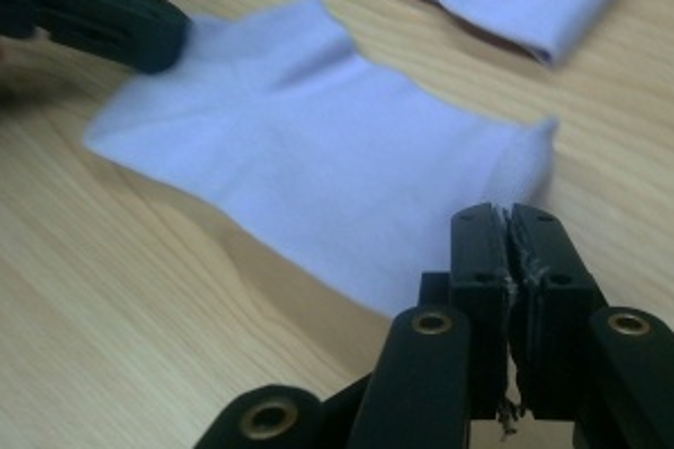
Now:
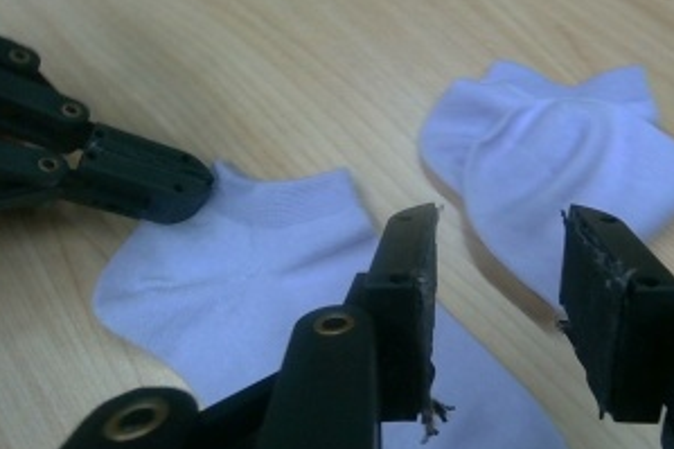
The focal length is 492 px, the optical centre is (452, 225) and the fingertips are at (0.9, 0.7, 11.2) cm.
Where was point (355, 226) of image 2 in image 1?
[333, 36]
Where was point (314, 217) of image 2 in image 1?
[293, 36]
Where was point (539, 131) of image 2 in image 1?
out of view
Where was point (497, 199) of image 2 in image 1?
out of view
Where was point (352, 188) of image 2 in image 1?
[326, 10]
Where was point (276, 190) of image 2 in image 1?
[250, 23]
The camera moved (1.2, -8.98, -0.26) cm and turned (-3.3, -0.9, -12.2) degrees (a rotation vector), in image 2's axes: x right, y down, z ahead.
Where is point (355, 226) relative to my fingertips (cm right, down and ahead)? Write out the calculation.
Same point in image 1: (333, 36)
Lens distortion: small
With the camera's turn undone = (333, 36) rotated by (3.3, 0.9, 12.2) degrees = (385, -17)
Parallax in y = -17 − 226 = -243 px
Pixels from centre = -17 − 225 = -242 px
Depth = (focal length × move down − pixels from centre × move ahead) / parallax = (492 × (-8.98) − (-242) × (-0.26)) / (-243) = (-4418.16 − 62.92) / (-243) = -4481.08 / (-243) = 18.4 cm
Right of the camera = (x − centre x) × depth / focal length = (355 − 452) × 18.4 / 492 = -3.6 cm
Down from the camera = (y − centre y) × depth / focal length = (226 − 225) × 18.4 / 492 = 0.0 cm
From the fingertips = (right, down, depth) − fingertips = (-3.6, 0.0, 18.4) − (0.9, 0.7, 11.2) = (-4.5, -0.7, 7.2) cm
If I closed now, would that point be between the fingertips? no
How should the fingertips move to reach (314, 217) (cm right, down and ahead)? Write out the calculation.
Same point in image 1: (293, 36)
Lens distortion: small
With the camera's turn undone = (293, 36) rotated by (3.3, 0.9, 12.2) degrees = (345, -26)
Parallax in y = -26 − 217 = -243 px
Pixels from centre = -26 − 225 = -251 px
Depth = (focal length × move down − pixels from centre × move ahead) / parallax = (492 × (-8.98) − (-251) × (-0.26)) / (-243) = (-4418.16 − 65.26) / (-243) = -4483.42 / (-243) = 18.5 cm
Right of the camera = (x − centre x) × depth / focal length = (314 − 452) × 18.5 / 492 = -5.2 cm
Down from the camera = (y − centre y) × depth / focal length = (217 − 225) × 18.5 / 492 = -0.3 cm
From the fingertips = (right, down, depth) − fingertips = (-5.2, -0.3, 18.5) − (0.9, 0.7, 11.2) = (-6.1, -1.0, 7.3) cm
If I closed now, would that point be between the fingertips? no
